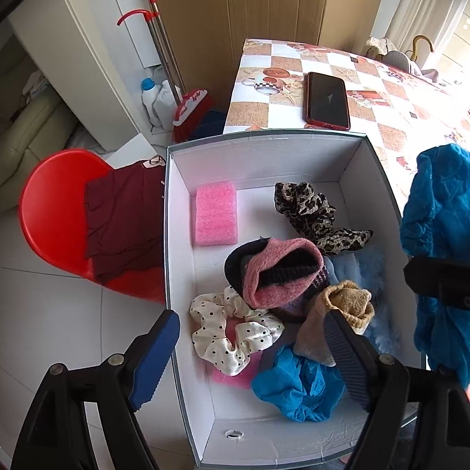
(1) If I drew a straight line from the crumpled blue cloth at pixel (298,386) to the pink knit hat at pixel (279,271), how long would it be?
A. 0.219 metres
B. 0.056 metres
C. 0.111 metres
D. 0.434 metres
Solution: C
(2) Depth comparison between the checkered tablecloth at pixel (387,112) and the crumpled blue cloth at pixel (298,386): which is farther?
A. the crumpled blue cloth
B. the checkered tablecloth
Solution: B
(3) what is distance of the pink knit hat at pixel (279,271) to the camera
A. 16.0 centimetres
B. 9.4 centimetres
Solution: A
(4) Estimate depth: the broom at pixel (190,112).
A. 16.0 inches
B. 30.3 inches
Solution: B
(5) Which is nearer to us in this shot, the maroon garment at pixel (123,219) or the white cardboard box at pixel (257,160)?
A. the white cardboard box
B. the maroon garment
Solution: A
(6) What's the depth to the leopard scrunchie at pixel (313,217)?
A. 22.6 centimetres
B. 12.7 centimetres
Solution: A
